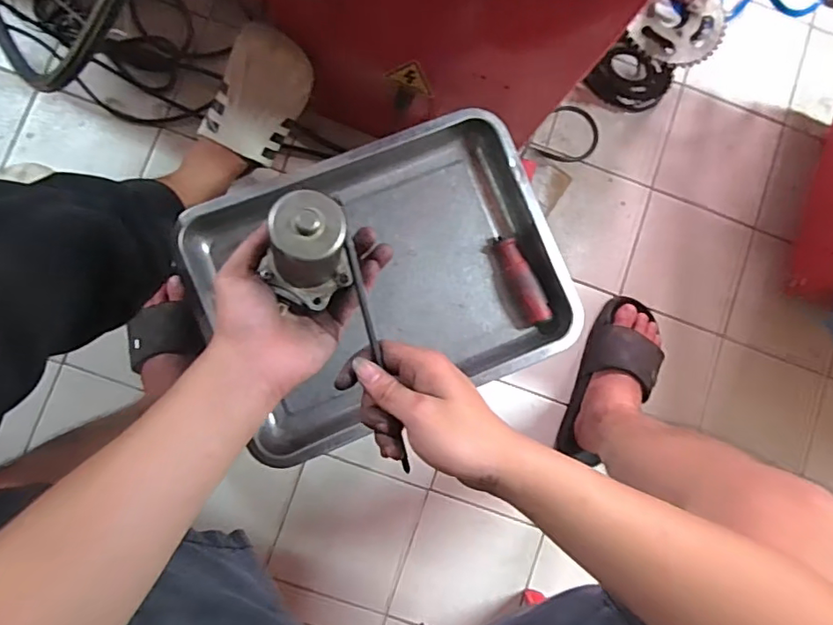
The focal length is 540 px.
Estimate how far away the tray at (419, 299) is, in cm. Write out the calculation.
Opposite edges: (203, 337), (537, 202)
Real span ≈ 40.7 cm
Span in pixels = sqrt((537 - 203)^2 + (337 - 202)^2) = 360 px
Depth = focal length * real span / span in pixels = 540 * 40.7 / 360 = 61.0 cm
